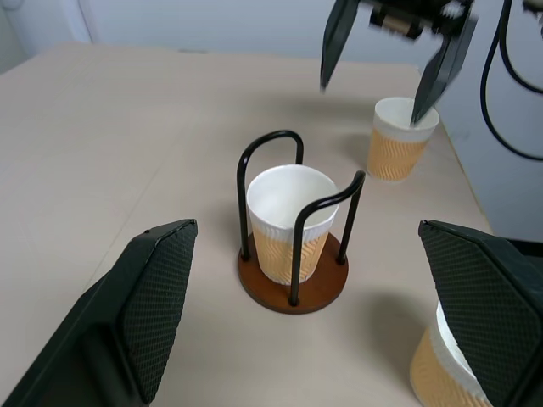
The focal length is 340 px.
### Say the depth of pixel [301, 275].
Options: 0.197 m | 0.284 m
0.284 m

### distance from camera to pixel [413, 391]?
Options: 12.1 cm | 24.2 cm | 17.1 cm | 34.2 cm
24.2 cm

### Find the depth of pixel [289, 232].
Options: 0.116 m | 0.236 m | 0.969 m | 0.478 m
0.236 m

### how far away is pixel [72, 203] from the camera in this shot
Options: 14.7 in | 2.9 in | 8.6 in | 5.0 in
14.7 in

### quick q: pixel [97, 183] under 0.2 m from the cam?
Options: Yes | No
No

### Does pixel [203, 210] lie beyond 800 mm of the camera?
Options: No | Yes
No

